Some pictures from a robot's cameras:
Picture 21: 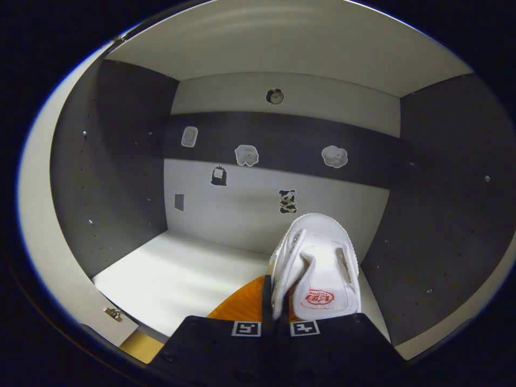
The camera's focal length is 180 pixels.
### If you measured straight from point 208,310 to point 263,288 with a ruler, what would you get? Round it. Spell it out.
sixteen centimetres

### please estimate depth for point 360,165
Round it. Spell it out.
twenty-seven centimetres

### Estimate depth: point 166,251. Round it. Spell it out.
thirty-one centimetres

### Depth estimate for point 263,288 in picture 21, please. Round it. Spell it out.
ten centimetres

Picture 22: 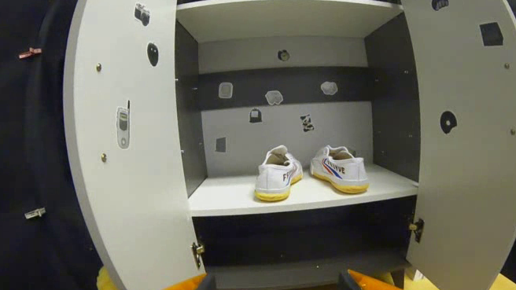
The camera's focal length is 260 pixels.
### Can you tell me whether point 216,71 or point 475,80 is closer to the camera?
point 475,80

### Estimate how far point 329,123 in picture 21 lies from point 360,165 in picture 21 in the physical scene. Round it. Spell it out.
ten centimetres

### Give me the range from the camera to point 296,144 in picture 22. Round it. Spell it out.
seventy-two centimetres

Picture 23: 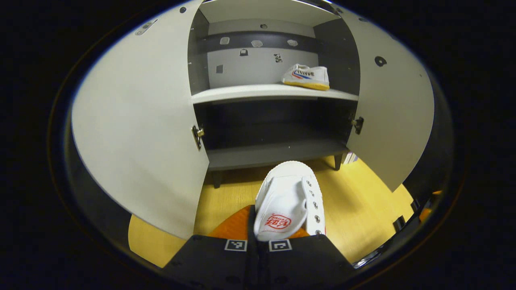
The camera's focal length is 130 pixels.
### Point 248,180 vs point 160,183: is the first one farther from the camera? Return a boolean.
true

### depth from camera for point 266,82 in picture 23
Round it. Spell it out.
forty-nine centimetres

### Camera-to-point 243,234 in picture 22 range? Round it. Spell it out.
sixty-seven centimetres

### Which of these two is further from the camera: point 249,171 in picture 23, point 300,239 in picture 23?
point 249,171 in picture 23

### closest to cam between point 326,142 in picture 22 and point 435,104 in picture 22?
point 435,104 in picture 22

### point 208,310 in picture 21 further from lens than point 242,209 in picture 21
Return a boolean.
false

